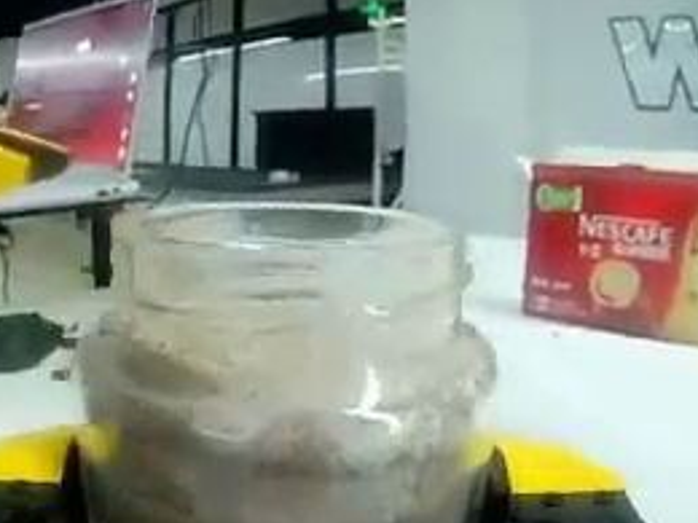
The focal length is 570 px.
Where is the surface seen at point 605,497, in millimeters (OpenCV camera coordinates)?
(45, 42, 87)

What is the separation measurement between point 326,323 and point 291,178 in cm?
269.0

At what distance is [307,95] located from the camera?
4.149 m

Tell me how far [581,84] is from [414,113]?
890 millimetres

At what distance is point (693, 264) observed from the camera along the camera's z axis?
1.589 feet

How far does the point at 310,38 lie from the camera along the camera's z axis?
13.357ft

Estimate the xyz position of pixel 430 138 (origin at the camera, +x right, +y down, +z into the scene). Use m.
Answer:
(0.428, -0.624, 2.865)

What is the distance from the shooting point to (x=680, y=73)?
226.4 centimetres

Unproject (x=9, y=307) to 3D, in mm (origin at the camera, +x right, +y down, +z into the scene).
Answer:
(-377, 64, 559)

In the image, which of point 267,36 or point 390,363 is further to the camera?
point 267,36

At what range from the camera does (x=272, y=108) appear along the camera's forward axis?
4.350m

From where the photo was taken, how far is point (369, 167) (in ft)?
9.759

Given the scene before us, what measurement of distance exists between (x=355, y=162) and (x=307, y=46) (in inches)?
59.95

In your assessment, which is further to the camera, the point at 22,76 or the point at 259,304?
the point at 22,76

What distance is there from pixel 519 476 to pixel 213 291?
0.065 metres

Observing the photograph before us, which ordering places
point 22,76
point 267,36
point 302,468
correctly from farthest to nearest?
point 267,36
point 22,76
point 302,468

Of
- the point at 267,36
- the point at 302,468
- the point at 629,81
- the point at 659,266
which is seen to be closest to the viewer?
the point at 302,468

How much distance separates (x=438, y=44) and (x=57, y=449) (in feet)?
9.657

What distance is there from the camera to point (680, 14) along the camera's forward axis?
86.31 inches

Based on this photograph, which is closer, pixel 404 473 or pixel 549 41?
pixel 404 473

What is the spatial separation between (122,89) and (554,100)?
8.253ft

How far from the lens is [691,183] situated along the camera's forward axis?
1.559ft

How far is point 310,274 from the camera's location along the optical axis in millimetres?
73
